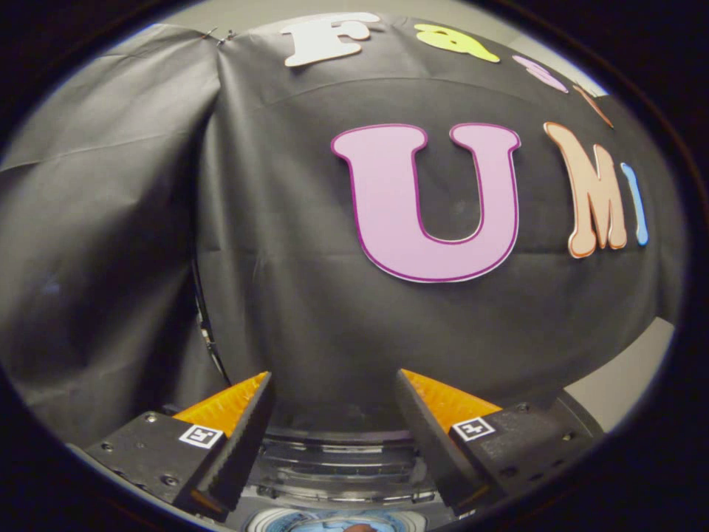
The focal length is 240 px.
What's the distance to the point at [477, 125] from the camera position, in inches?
Somewhere near 11.9in.
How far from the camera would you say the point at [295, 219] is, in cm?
Roughly 38.3cm.
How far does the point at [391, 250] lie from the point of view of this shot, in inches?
About 14.5in from the camera.
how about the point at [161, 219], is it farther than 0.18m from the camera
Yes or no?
yes
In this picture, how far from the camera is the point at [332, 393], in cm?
40.5cm or so.
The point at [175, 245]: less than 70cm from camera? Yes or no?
yes
